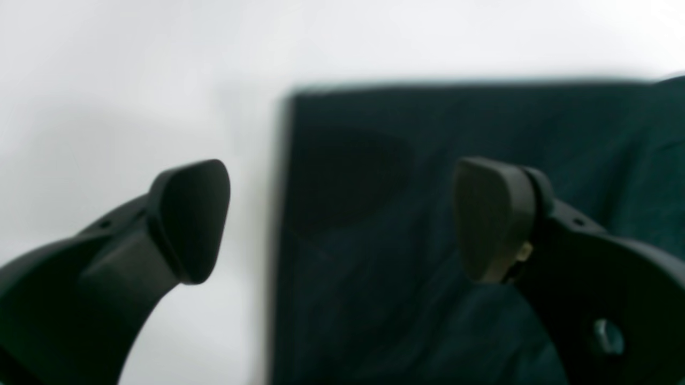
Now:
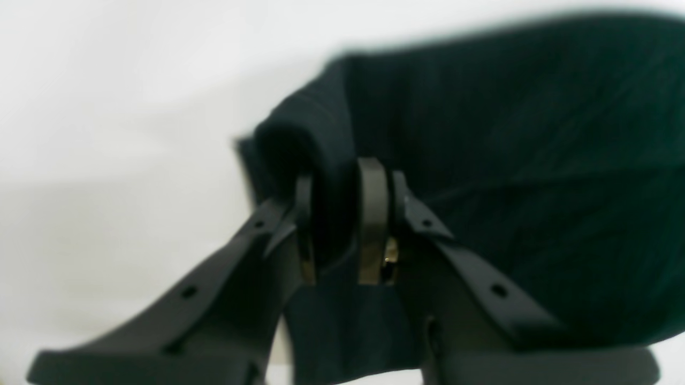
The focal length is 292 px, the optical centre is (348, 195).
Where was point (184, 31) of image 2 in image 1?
[235, 137]
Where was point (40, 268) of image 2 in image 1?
out of view
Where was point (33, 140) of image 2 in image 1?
out of view
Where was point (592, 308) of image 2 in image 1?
out of view
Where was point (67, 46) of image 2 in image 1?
[77, 114]
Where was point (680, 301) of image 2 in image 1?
out of view
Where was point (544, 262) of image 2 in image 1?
out of view
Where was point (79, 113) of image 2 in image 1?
[68, 189]
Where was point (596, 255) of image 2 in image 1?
out of view
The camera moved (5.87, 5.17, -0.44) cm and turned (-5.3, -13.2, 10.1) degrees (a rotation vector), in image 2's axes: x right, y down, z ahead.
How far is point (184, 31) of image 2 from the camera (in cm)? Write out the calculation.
Same point in image 1: (235, 137)
Lens distortion: small
Without the rotation = (235, 137) rotated by (5.3, 13.2, -10.1) degrees = (295, 127)
Parallax in x = 295 - 184 = 111 px
Pixels from centre = 295 - 348 = -53 px
Depth = (focal length * move right - pixels from centre * move ahead) / parallax = (292 * 5.87 - (-53) * (-0.44)) / 111 = (1714.04 - 23.32) / 111 = 1690.72 / 111 = 15.2 cm
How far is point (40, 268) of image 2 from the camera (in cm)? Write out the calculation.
Same point in image 1: out of view, so can't triangulate
Depth by eye ~ 19.6 cm
